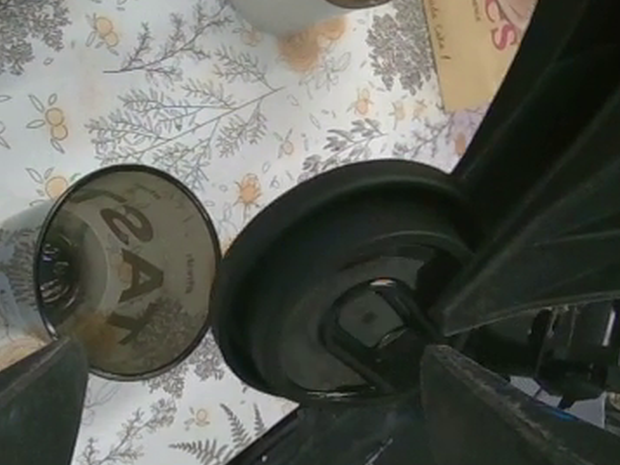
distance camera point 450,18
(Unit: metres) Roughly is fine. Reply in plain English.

The depth at point 450,18 is 0.58 m.

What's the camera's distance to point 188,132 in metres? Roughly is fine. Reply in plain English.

Point 188,132 sits 0.41 m from the camera.

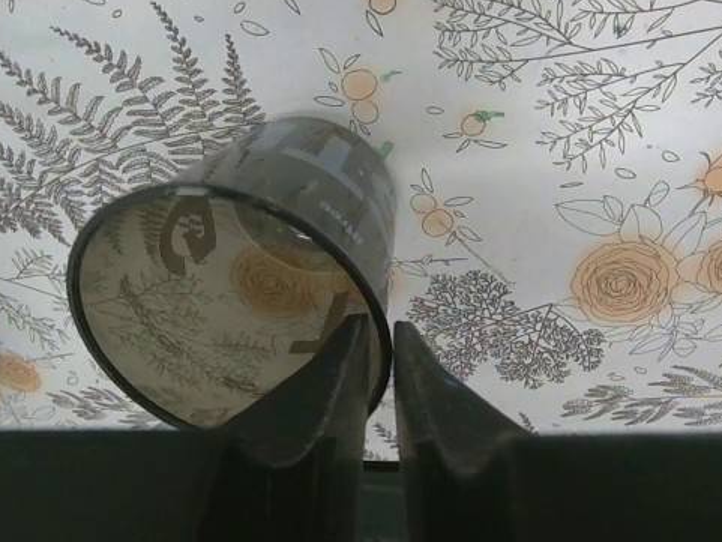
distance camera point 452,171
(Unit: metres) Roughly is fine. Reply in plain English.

The depth at point 452,171 is 0.22 m.

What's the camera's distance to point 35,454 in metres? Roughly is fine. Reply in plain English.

Point 35,454 sits 0.03 m from the camera.

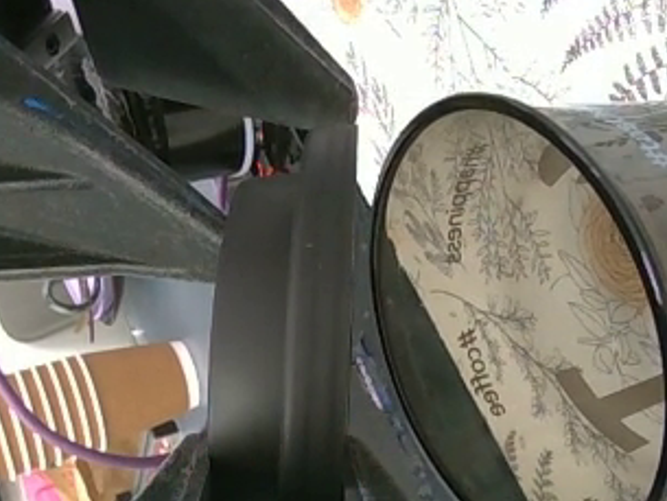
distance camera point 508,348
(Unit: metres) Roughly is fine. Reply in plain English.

The depth at point 508,348 is 0.19 m.

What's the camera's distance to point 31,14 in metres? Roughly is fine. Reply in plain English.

Point 31,14 sits 0.22 m from the camera.

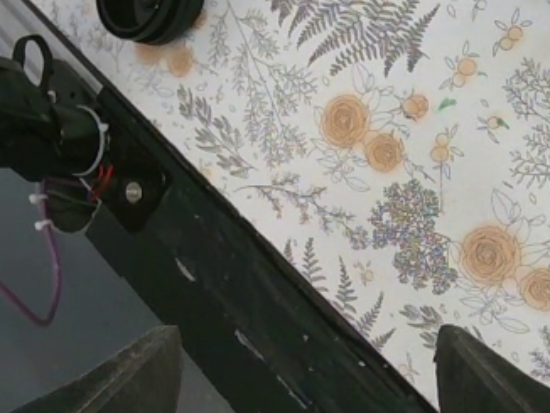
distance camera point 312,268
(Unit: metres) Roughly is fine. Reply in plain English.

The depth at point 312,268 is 0.51 m.

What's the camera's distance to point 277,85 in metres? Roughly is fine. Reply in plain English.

Point 277,85 sits 0.54 m from the camera.

